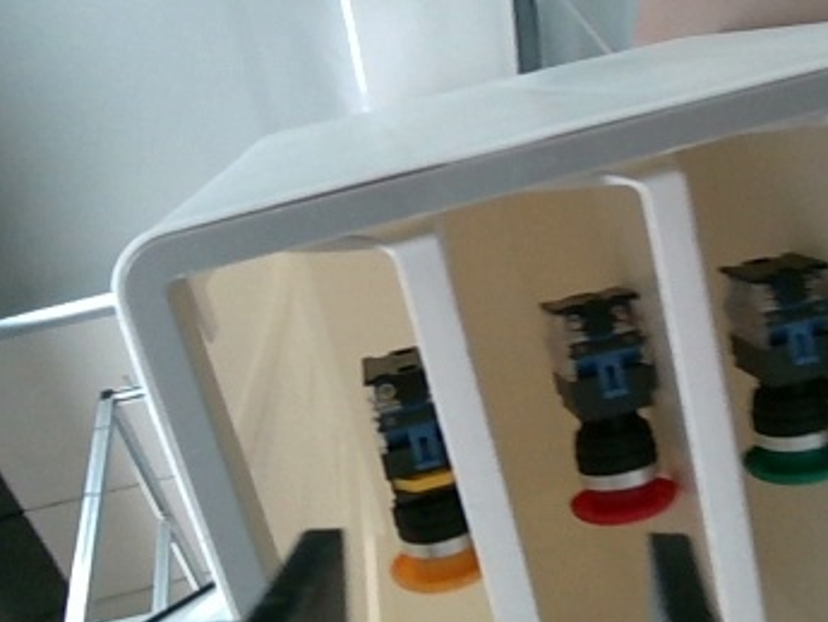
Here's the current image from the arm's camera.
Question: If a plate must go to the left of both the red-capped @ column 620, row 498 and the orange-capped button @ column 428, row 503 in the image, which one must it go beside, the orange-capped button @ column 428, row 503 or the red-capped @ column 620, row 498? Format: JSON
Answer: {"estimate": "the orange-capped button"}

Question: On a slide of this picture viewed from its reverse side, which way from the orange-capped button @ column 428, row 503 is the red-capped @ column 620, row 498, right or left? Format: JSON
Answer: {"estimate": "left"}

